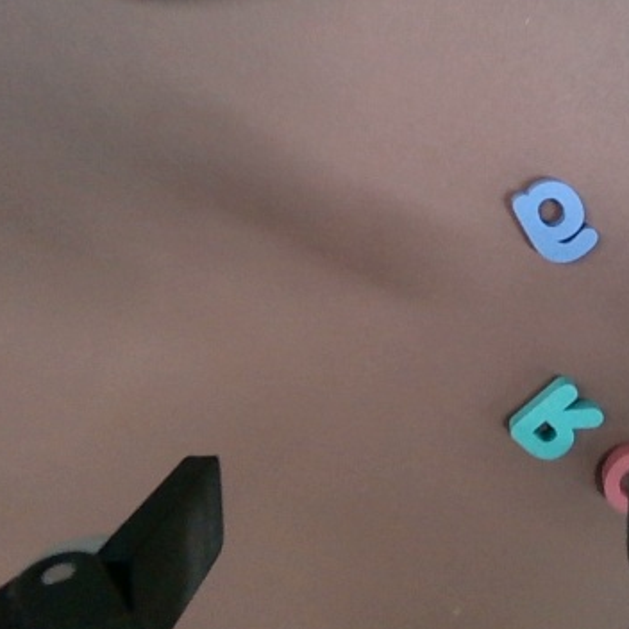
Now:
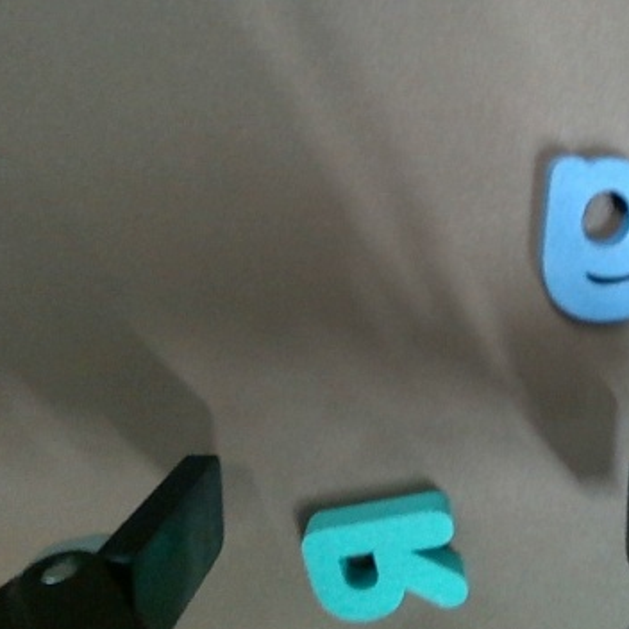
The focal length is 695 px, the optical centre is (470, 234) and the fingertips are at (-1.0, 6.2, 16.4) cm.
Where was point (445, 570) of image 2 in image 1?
[586, 410]
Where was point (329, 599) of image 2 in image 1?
[540, 453]
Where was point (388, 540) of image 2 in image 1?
[549, 411]
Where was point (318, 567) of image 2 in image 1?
[526, 441]
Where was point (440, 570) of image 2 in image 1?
[583, 411]
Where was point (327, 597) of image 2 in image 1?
[539, 453]
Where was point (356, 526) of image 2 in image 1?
[531, 412]
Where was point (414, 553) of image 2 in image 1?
[565, 410]
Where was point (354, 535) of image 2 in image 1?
[533, 417]
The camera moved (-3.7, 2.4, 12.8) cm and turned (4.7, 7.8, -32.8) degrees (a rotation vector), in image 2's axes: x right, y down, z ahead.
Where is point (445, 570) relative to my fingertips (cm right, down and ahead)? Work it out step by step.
Match in image 1: (586, 410)
Lens distortion: small
Corrected for the turn = (586, 410) rotated by (-4.7, -7.8, 32.8) degrees = (365, 478)
Parallax in y = 478 − 570 = -92 px
Pixels from centre = 478 − 234 = 244 px
Depth = (focal length × move down − pixels from centre × move ahead) ÷ parallax = (695 × 2.4 − 244 × 12.8) ÷ (-92) = (1668 − 3123.2) ÷ (-92) = -1455.2 ÷ (-92) = 15.8 cm
Right of the camera = (x − centre x) × depth ÷ focal length = (445 − 470) × 15.8 ÷ 695 = -0.6 cm
Down from the camera = (y − centre y) × depth ÷ focal length = (570 − 234) × 15.8 ÷ 695 = 7.6 cm
Offset = (right, down, depth) − fingertips = (-0.6, 7.6, 15.8) − (-1.0, 6.2, 16.4) = (0.4, 1.4, -0.6) cm
Would closing now pinch that exact spot? maybe
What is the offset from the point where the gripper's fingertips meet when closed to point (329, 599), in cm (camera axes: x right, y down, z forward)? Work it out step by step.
Match in image 1: (540, 453)
Lens distortion: small
Corrected for the turn = (540, 453) rotated by (-4.7, -7.8, 32.8) degrees = (300, 493)
Parallax in y = 493 − 599 = -106 px
Pixels from centre = 493 − 234 = 259 px
Depth = (focal length × move down − pixels from centre × move ahead) ÷ parallax = (695 × 2.4 − 259 × 12.8) ÷ (-106) = (1668 − 3315.2) ÷ (-106) = -1647.2 ÷ (-106) = 15.5 cm
Right of the camera = (x − centre x) × depth ÷ focal length = (329 − 470) × 15.5 ÷ 695 = -3.1 cm
Down from the camera = (y − centre y) × depth ÷ focal length = (599 − 234) × 15.5 ÷ 695 = 8.1 cm
Offset = (right, down, depth) − fingertips = (-3.1, 8.1, 15.5) − (-1.0, 6.2, 16.4) = (-2.1, 1.9, -0.9) cm
Would closing now pinch that exact spot? no
